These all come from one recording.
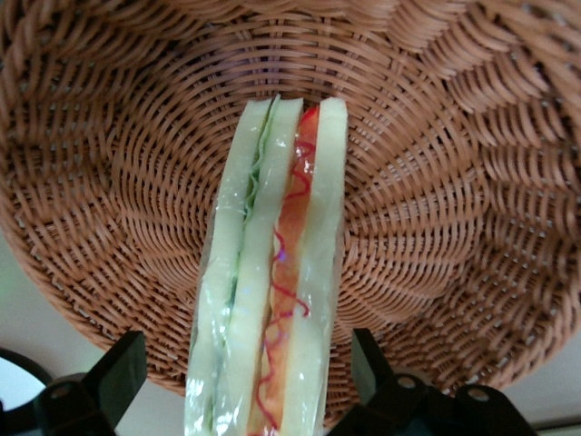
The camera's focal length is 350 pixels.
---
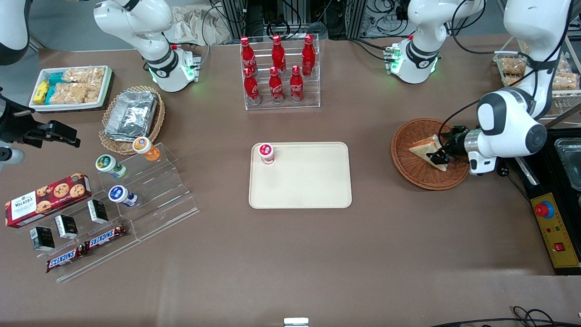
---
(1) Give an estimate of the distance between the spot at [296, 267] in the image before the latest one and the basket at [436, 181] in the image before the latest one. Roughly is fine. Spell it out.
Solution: four inches
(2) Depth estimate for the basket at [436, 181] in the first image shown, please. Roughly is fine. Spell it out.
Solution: seven inches
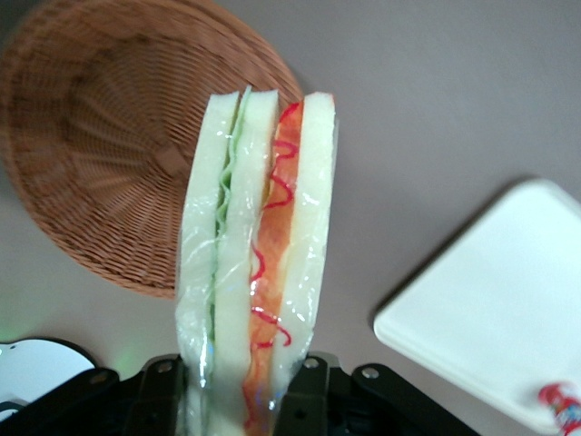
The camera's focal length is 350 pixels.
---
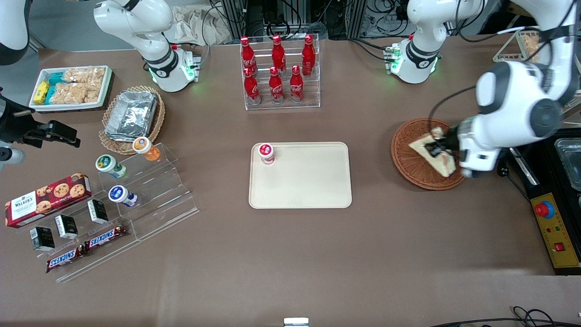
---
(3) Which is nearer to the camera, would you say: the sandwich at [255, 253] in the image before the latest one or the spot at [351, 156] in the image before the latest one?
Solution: the sandwich at [255, 253] in the image before the latest one
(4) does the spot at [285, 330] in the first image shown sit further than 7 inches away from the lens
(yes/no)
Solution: no
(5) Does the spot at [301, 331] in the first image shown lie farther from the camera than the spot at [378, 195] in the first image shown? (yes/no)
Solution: no
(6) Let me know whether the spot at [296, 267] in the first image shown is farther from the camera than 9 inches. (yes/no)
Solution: no
